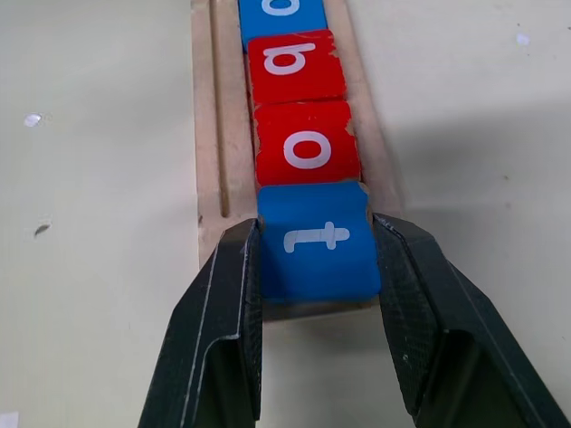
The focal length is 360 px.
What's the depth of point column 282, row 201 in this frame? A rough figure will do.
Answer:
96 mm
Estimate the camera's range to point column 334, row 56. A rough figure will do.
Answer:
124 mm
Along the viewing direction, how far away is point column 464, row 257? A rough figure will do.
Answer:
105 mm
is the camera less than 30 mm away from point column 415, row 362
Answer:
nope
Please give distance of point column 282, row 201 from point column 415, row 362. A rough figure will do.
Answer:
50 mm
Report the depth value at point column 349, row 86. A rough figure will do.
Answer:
126 mm
